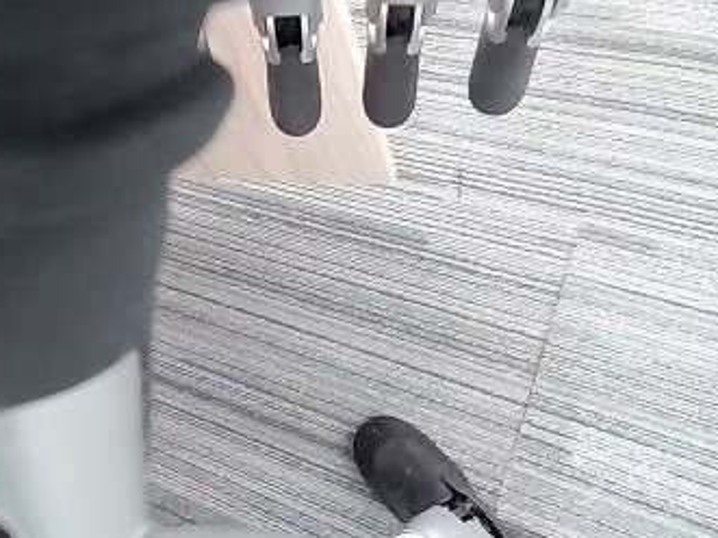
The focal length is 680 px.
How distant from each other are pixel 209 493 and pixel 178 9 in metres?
0.552

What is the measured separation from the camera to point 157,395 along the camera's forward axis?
0.583 m

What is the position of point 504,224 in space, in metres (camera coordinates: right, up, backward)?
(0.122, 0.037, -0.619)

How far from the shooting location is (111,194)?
0.179 feet

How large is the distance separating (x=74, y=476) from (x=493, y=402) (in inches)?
20.90

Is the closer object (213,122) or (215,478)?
(213,122)

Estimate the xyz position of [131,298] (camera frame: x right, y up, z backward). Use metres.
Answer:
(-0.021, -0.003, -0.062)

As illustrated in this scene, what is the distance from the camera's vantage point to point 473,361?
0.582 m

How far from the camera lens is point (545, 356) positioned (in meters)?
0.579

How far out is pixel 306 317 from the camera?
604 mm

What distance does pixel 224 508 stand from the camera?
0.548m

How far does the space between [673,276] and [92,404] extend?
593mm

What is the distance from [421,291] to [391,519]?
0.626 feet

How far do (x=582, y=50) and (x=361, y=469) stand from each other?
1.374 feet

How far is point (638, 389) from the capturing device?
56.6 cm

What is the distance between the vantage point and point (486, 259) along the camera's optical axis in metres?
0.610

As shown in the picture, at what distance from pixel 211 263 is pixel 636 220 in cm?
36.3

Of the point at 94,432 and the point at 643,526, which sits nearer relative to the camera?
the point at 94,432

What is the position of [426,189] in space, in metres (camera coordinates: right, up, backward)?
(0.058, 0.070, -0.637)

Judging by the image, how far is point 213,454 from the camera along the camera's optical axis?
1.851ft

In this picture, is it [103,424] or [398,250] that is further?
[398,250]
